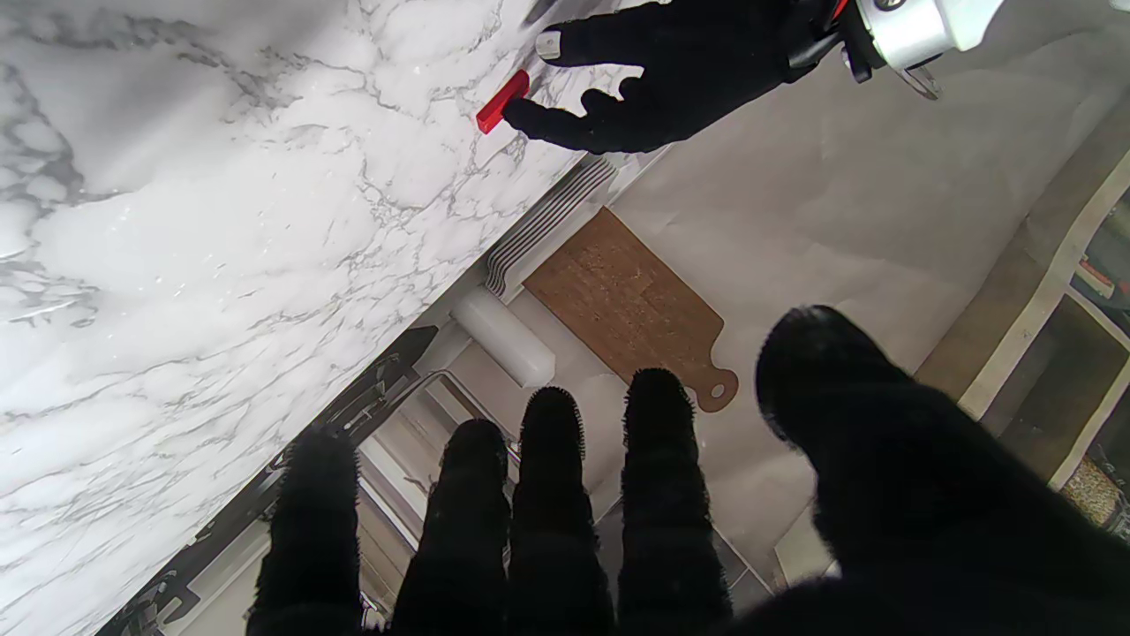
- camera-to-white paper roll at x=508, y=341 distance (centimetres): 66
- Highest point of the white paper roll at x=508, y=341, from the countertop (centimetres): 17
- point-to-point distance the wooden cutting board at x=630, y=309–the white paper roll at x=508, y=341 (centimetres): 18
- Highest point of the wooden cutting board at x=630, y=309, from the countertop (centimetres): 36
